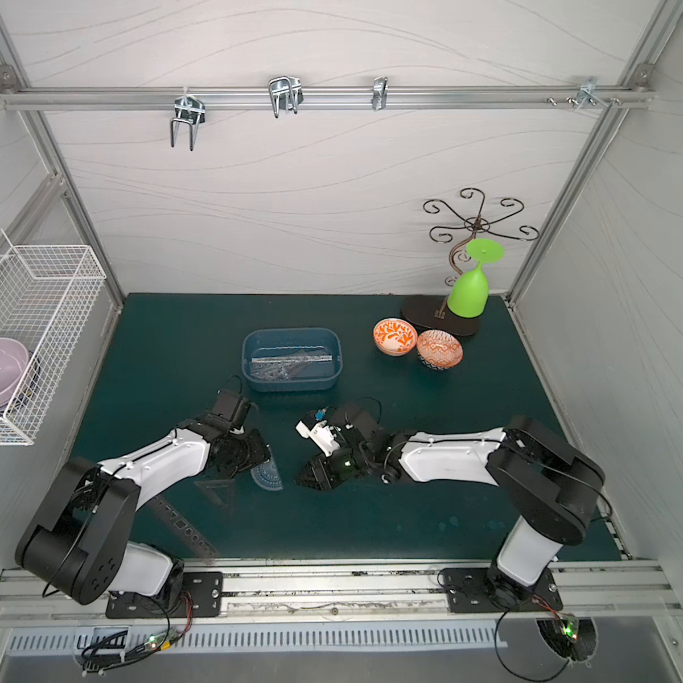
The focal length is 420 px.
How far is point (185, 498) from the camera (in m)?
0.862
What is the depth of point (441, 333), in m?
1.084
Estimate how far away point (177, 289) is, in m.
1.244
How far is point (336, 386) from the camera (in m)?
1.043
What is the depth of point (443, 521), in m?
0.836
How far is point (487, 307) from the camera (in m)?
0.966
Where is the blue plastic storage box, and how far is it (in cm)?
(274, 359), 108.0 cm
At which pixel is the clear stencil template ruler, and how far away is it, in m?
(282, 368), 1.064 m
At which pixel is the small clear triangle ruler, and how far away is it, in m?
(225, 497), 0.868 m
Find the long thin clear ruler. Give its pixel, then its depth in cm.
(285, 359), 107.7 cm
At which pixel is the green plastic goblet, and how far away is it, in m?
(469, 294), 0.928 m
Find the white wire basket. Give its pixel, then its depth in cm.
(22, 308), 77.4 cm
